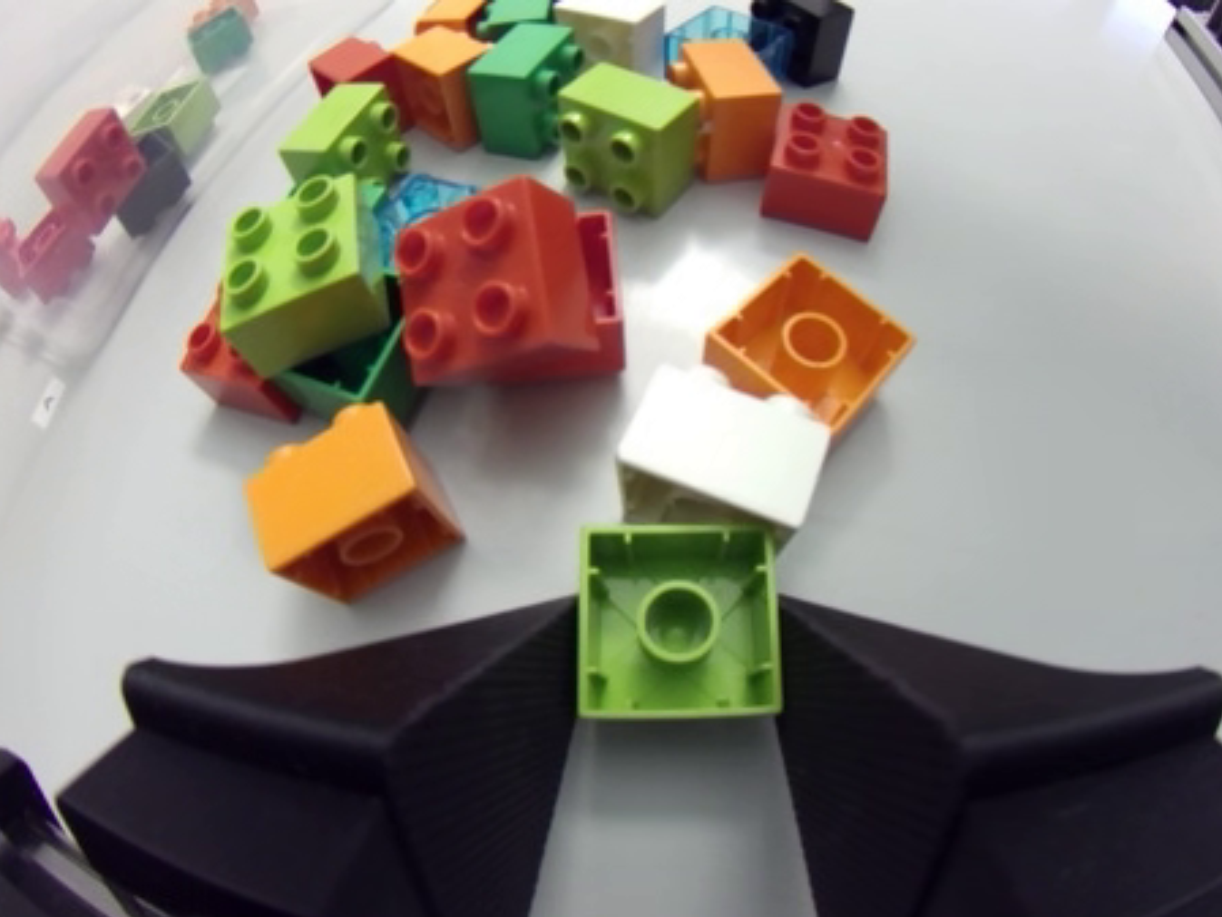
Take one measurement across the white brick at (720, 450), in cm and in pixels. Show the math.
Real size ≈ 3.2 cm
Edges: (624, 437), (820, 465)
Size in pixels = √((820 − 624)² + (465 − 437)²) = 198 px
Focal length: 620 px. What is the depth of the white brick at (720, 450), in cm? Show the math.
Distance = focal length × real size / size in pixels = 620 × 3.2 / 198 = 10.0 cm
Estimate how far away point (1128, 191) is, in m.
0.185
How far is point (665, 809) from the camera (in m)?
0.101
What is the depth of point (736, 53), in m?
0.147
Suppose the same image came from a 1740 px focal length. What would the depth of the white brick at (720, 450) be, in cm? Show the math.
Distance = focal length × real size / size in pixels = 1740 × 3.2 / 198 = 28.1 cm
